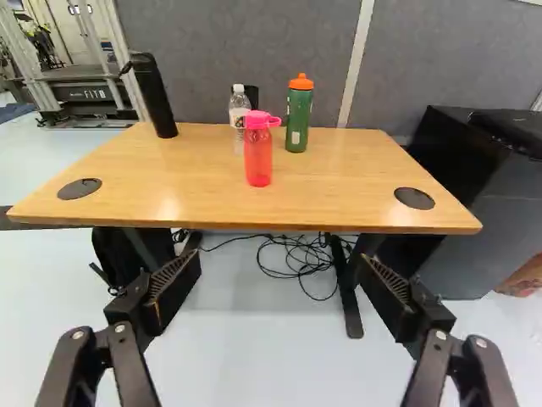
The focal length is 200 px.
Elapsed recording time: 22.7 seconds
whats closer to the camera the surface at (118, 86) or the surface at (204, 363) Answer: The surface at (204, 363).
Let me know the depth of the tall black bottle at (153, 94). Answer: 643 mm.
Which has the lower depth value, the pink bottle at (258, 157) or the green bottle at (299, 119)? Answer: The pink bottle.
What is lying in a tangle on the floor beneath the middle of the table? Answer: It is a tangle of black cables.
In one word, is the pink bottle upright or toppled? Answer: Upright
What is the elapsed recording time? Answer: The elapsed recording time is 22.7 seconds.
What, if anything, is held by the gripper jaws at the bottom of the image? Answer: The gripper jaws are not holding anything.
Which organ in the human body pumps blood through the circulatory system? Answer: The heart pumps blood through the circulatory system.
